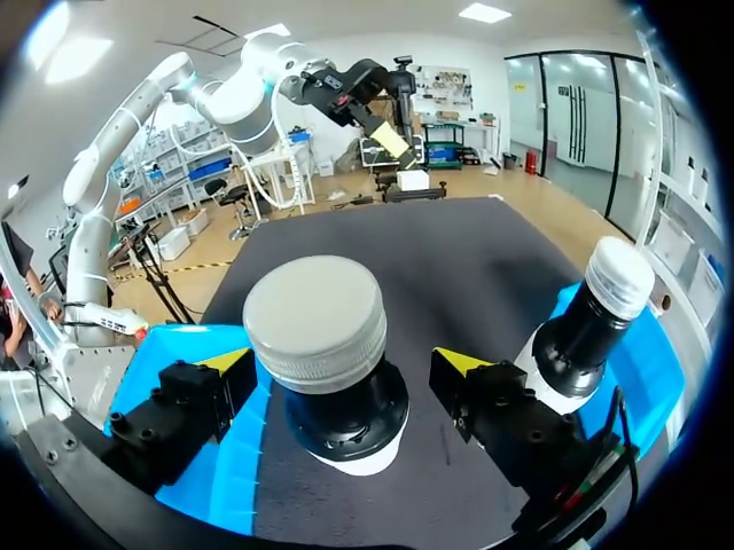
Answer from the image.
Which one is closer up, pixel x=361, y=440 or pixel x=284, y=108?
pixel x=361, y=440
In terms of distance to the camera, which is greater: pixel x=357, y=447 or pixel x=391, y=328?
pixel x=391, y=328
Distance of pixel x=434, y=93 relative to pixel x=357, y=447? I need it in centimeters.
465.5 cm
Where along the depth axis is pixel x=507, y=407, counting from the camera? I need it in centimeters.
5.1 cm
